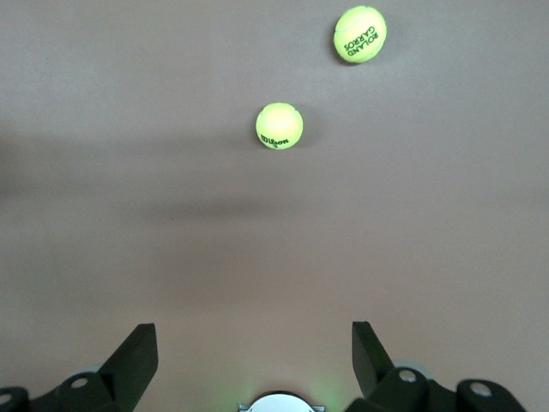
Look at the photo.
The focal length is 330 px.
Query: Before approaching the tennis ball located at (361,29), how far must I move horizontally and vertically to be lined up? Use cm. Roughly is fine.
Result: 12 centimetres right, then 25 centimetres up
Query: Along the gripper's pointing direction, how far is the fingertip plane from the tennis ball located at (361,29)? Use cm. Roughly is fine.
Result: 28 centimetres
